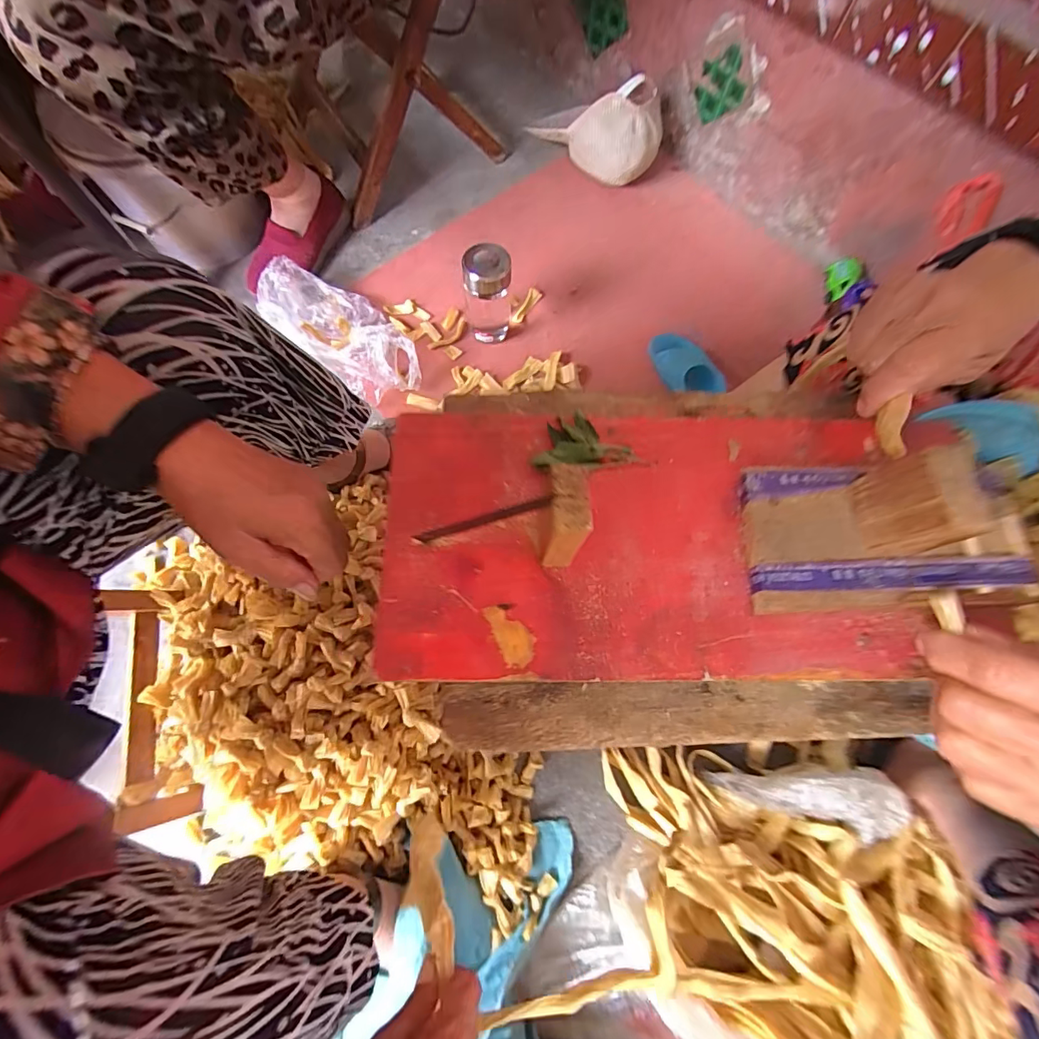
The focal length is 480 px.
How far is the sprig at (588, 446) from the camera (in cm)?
31.0
